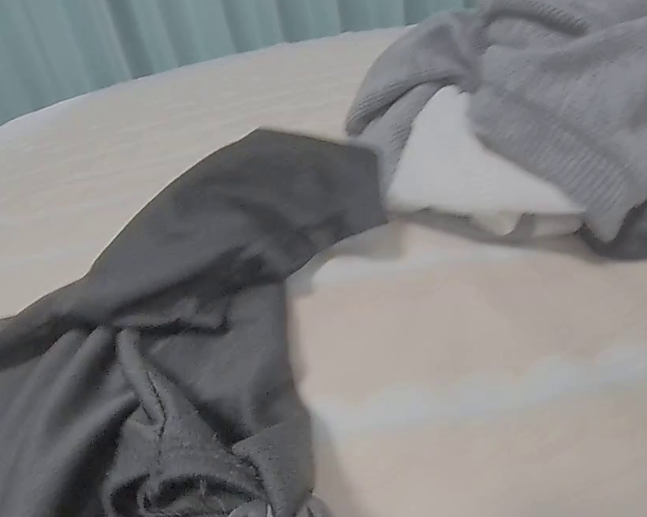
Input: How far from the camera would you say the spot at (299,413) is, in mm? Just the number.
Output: 125
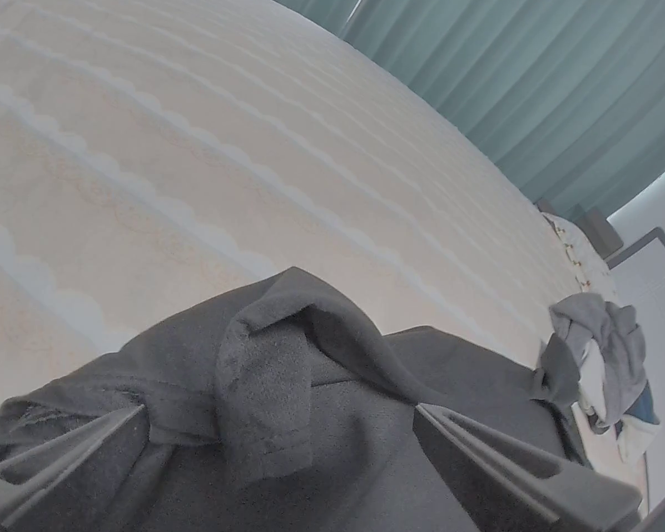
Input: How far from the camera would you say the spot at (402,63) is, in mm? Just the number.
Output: 1173
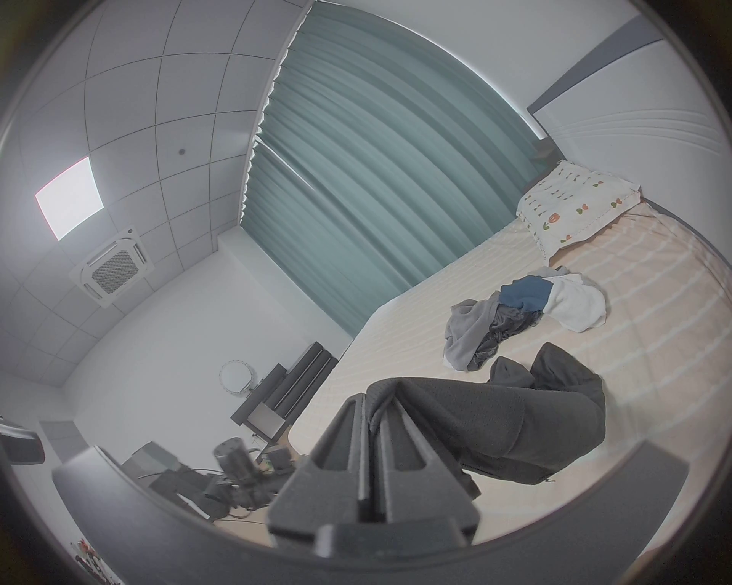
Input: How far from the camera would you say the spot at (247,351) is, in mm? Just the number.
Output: 2680
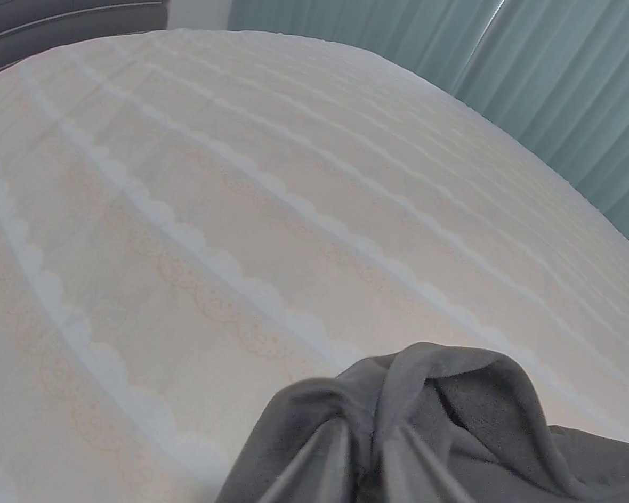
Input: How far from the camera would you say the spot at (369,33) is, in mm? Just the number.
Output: 1236
